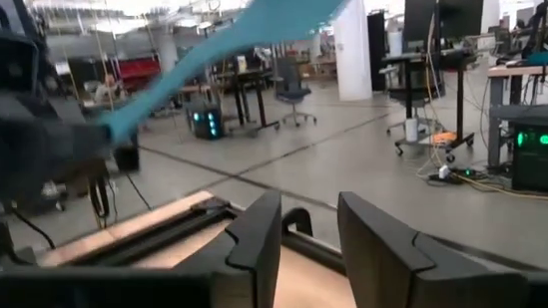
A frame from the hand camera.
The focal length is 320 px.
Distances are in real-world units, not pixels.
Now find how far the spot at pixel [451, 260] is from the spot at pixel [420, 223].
2.32 meters.
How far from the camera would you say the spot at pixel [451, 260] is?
0.06 meters.
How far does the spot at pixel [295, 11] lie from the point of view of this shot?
0.12 meters.
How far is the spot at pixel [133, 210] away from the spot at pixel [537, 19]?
3.87 meters.
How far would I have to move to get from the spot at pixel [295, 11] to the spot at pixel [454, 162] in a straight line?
3.27 meters.
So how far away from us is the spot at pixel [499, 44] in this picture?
3.50 meters.
